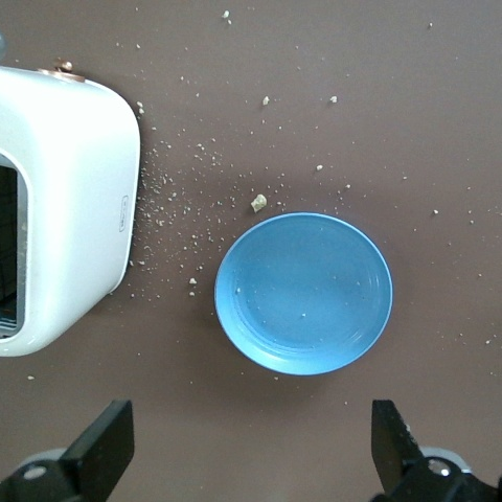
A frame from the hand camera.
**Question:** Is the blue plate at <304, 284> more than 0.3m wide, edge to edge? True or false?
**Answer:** false

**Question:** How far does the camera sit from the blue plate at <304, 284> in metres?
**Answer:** approximately 0.465m

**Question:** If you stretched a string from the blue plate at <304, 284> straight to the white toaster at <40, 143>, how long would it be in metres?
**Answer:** approximately 0.293m

